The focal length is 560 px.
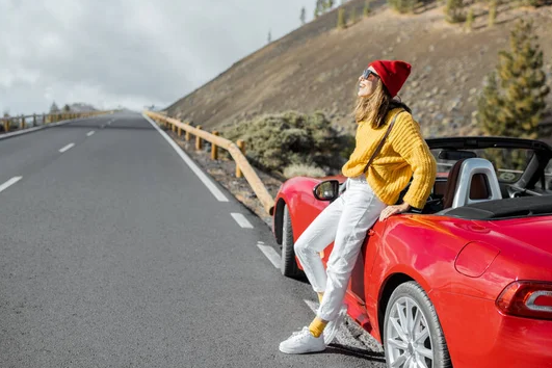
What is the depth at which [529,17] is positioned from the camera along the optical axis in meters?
47.6

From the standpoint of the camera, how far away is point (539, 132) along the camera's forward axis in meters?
29.2

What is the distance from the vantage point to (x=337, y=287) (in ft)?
11.4

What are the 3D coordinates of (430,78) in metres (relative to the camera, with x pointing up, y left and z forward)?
(8.92, -13.09, 47.31)

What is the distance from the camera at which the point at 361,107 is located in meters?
3.44

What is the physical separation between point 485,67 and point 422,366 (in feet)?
151

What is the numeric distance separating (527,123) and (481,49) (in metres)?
20.9

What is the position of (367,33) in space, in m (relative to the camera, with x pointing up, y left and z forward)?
(18.09, -11.01, 67.33)

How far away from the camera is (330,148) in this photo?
18539 mm

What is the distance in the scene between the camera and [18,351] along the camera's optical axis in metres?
3.36

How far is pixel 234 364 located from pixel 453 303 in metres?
1.45

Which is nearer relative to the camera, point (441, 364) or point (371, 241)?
point (441, 364)

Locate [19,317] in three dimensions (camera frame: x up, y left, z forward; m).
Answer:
(-0.94, 1.81, 3.88)

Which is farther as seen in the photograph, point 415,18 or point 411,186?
point 415,18

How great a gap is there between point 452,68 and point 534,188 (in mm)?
45646

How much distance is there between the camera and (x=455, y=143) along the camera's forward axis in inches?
158

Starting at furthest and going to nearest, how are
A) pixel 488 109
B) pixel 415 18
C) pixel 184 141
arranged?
1. pixel 415 18
2. pixel 488 109
3. pixel 184 141

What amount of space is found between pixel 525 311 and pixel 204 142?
1767 cm

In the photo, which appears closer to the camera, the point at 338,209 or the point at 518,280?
the point at 518,280

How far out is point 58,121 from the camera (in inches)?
1594

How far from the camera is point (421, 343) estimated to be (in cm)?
282

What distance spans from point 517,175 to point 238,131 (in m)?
15.6

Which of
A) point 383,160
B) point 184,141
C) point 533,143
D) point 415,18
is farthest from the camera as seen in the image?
point 415,18
